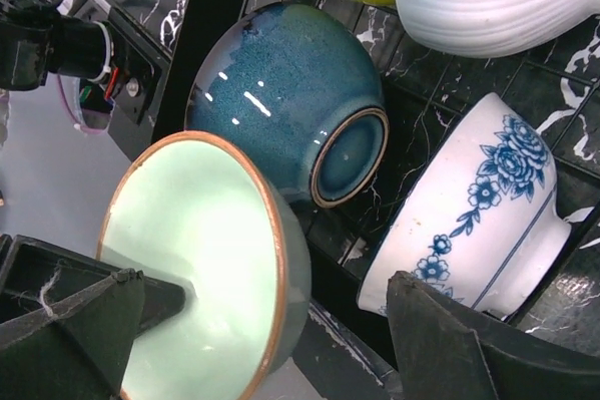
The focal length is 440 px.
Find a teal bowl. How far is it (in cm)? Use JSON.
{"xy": [285, 97], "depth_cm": 20.3}
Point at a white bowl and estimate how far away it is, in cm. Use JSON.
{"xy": [477, 233], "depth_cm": 15.9}
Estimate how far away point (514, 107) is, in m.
0.244
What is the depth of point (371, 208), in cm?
30.9
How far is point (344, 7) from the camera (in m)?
0.305
